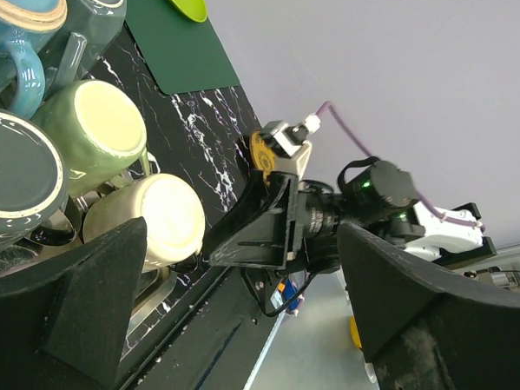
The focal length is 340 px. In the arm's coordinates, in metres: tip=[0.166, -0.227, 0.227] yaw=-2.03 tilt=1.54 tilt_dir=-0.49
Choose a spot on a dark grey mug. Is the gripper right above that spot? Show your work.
Dark grey mug: pixel (17, 175)
Where the gripper would land: (9, 315)
Error right in the image ≈ -0.059 m (as if seen from straight overhead; perspective puts the point's pixel right of the landing spot)
Error up in the image ≈ 0.056 m
Image right, in the arm's axes = (cos(yaw), sin(yaw)) = (cos(-2.03), sin(-2.03)) = (-0.443, -0.896)
Image up, in the arm's axes = (-sin(yaw), cos(yaw)) = (0.896, -0.443)
Move = error right · image right + error up · image up = -0.059 · (-0.443, -0.896) + 0.056 · (0.896, -0.443) = (0.076, 0.028) m
New position = tip + move = (0.166, -0.227) + (0.076, 0.028) = (0.242, -0.199) m
Length of the move = √(0.076² + 0.028²) = 0.081 m
Lined up (within 0.02 m)? 0.081 ≥ 0.02, so no
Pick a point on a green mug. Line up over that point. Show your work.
Green mug: pixel (93, 122)
Where the gripper would land: (9, 315)
Error right in the image ≈ -0.031 m (as if seen from straight overhead; perspective puts the point's pixel right of the landing spot)
Error up in the image ≈ 0.128 m
Image right, in the arm's axes = (cos(yaw), sin(yaw)) = (cos(-2.03), sin(-2.03)) = (-0.443, -0.896)
Image up, in the arm's axes = (-sin(yaw), cos(yaw)) = (0.896, -0.443)
Move = error right · image right + error up · image up = -0.031 · (-0.443, -0.896) + 0.128 · (0.896, -0.443) = (0.128, -0.029) m
New position = tip + move = (0.166, -0.227) + (0.128, -0.029) = (0.294, -0.256) m
Length of the move = √(0.128² + (-0.029)²) = 0.131 m
Lined up to begin with (within 0.02 m)? 0.131 ≥ 0.02, so no
